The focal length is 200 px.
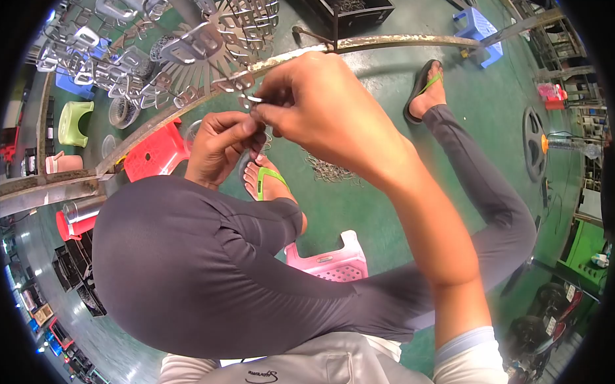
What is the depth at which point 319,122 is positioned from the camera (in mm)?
134

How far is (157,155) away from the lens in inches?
18.15

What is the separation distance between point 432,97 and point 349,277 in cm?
59.4

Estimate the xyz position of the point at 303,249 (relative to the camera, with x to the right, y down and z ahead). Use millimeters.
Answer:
(-12, 181, 617)

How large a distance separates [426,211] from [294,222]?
33.4 centimetres

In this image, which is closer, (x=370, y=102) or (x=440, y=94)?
(x=370, y=102)

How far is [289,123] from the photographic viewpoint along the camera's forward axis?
14.9 cm

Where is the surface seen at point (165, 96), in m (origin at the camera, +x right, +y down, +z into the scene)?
(-0.226, -0.152, 0.237)

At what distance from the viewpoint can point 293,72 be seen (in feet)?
0.423

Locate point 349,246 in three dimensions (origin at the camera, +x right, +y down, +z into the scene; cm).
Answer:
(11.4, 15.0, 53.5)

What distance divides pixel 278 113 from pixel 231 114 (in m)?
0.105

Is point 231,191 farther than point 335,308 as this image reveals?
Yes

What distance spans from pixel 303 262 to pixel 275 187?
0.208 meters

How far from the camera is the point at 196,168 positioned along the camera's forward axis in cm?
23.7

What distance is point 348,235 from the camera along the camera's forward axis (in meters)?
0.604

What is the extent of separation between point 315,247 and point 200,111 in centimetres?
57.2

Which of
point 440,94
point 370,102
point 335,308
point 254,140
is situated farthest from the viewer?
point 440,94

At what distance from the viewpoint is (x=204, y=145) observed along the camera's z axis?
221 mm

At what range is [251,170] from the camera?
54.1 cm

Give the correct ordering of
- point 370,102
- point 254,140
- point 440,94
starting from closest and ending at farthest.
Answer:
1. point 370,102
2. point 254,140
3. point 440,94

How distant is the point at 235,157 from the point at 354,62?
20.23 inches

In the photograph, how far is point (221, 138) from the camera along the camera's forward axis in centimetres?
21.9

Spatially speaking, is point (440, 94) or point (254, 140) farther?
point (440, 94)
